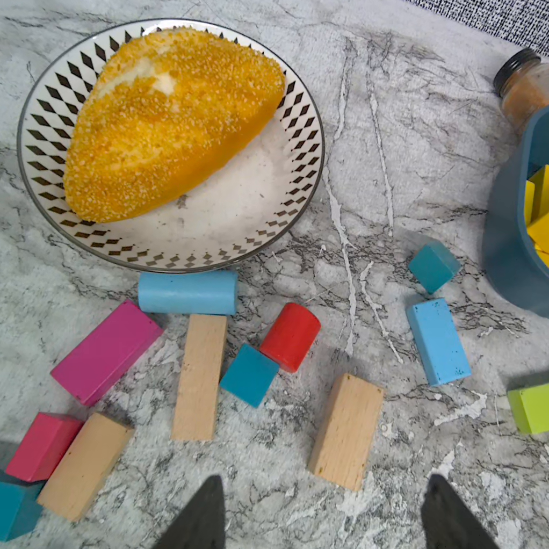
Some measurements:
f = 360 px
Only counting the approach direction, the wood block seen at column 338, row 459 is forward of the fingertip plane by 8.5 cm.
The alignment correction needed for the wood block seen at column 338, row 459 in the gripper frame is 1.1 cm right and 9.3 cm down.
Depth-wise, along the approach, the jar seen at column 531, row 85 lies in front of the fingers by 30.7 cm.
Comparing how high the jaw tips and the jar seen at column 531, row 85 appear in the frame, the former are lower.
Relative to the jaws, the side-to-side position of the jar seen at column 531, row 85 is 19.3 cm right.
